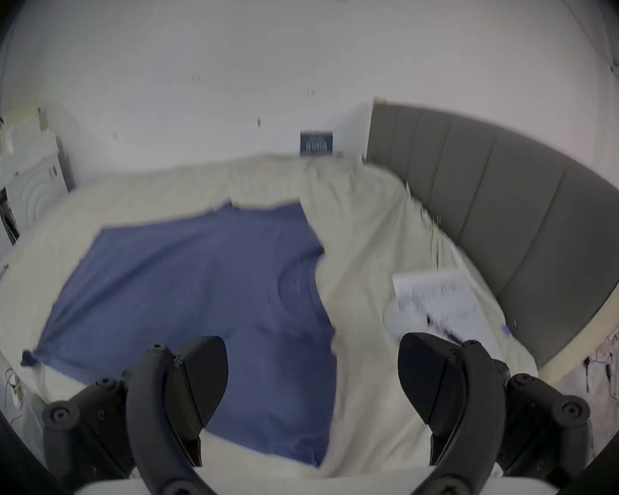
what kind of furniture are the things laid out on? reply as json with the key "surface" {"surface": "bed"}
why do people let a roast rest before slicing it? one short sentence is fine resting helps the meat hold onto its juices when it's cut.
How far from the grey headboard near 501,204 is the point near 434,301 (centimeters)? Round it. 21 centimeters.
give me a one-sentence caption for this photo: a robot's two black grippers reach toward a blue piece of fabric spread over a pale sheet.
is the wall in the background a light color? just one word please yes
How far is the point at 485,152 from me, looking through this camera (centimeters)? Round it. 28 centimeters.
